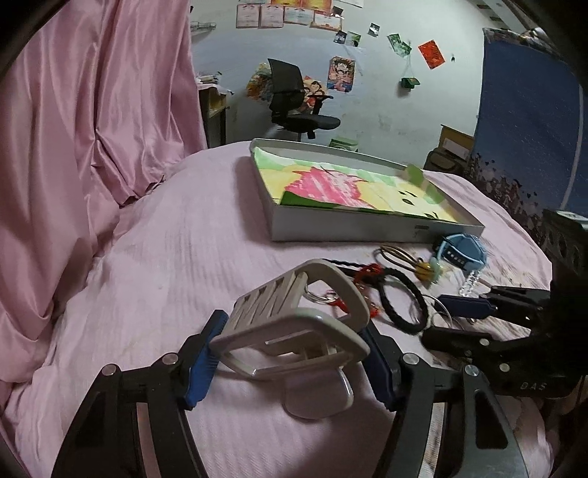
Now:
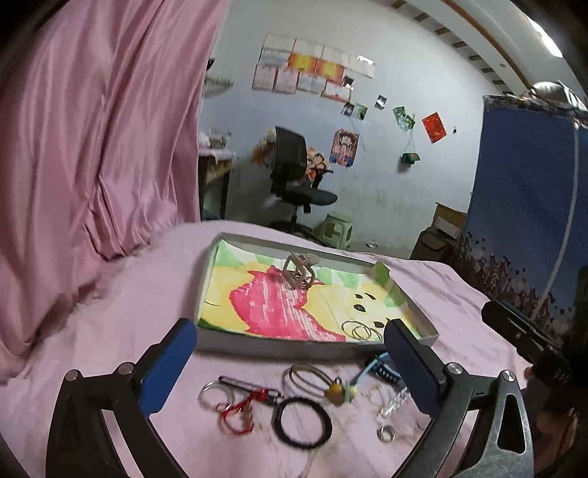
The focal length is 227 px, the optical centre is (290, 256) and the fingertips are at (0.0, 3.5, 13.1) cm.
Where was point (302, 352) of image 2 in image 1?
[382, 231]
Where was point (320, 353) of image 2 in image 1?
[397, 234]
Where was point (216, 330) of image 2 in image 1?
[302, 205]
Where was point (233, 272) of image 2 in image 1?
[279, 173]
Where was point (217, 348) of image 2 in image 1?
[296, 234]
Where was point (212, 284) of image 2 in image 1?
[264, 181]
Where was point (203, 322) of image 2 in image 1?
[285, 198]
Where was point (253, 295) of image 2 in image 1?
[308, 189]
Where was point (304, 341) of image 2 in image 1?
[389, 213]
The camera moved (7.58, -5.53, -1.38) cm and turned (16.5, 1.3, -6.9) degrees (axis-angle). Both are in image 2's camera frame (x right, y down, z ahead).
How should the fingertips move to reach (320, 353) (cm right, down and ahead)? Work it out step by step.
Match in image 1: (397, 234)
Lens distortion: too large to triangulate
Depth ≈ 23.1 cm
Right of the camera ≈ 3.2 cm
Down from the camera ≈ 10.7 cm
From the fingertips = (right, down, depth) − fingertips = (3.2, 10.7, 23.1) − (0.0, 3.5, 13.1) = (3.2, 7.2, 10.0) cm
Between the fingers? no
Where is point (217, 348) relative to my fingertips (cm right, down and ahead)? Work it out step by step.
Match in image 1: (296, 234)
Lens distortion: too large to triangulate
Depth ≈ 20.5 cm
Right of the camera ≈ -7.3 cm
Down from the camera ≈ 9.2 cm
From the fingertips = (right, down, depth) − fingertips = (-7.3, 9.2, 20.5) − (0.0, 3.5, 13.1) = (-7.3, 5.7, 7.4) cm
Between the fingers? no
